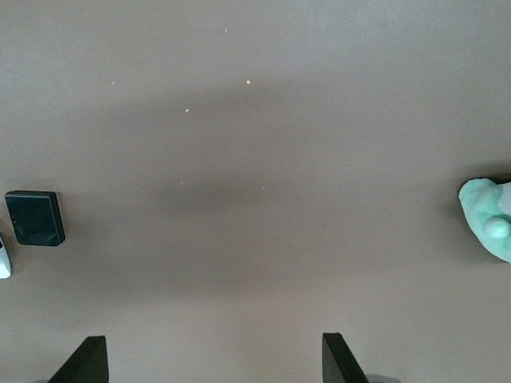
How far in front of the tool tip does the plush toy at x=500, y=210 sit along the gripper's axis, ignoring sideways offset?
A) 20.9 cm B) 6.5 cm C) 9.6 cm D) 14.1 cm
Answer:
A
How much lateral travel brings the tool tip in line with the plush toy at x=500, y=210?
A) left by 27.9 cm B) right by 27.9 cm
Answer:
B
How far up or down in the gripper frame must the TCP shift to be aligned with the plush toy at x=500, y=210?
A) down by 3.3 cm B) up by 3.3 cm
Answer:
B
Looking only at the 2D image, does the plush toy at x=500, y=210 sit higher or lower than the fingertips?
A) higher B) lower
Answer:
A
